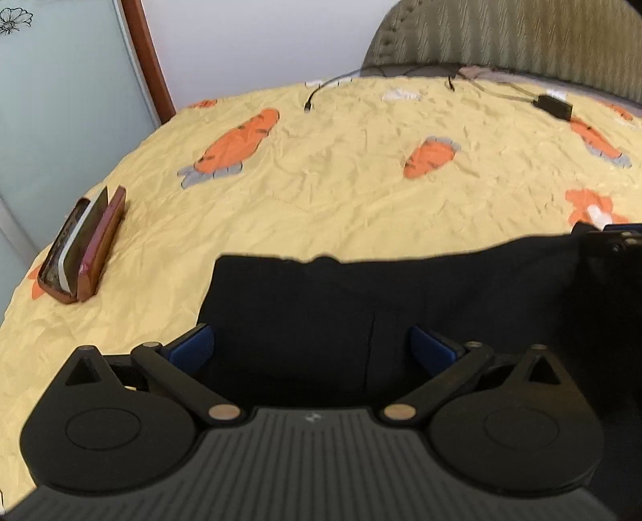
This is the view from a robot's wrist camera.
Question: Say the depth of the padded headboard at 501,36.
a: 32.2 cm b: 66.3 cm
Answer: b

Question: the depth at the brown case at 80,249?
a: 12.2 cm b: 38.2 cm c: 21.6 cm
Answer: c

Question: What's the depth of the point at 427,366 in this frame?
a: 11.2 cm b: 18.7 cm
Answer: a

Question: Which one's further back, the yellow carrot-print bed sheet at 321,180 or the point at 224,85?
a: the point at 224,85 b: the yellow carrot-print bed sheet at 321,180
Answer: a

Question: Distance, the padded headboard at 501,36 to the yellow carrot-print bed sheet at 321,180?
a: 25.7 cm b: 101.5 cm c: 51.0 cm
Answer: b

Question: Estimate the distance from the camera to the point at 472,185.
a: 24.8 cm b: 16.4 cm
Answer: a

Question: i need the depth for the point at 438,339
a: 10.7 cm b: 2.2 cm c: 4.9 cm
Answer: a

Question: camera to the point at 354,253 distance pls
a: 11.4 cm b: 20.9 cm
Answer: b

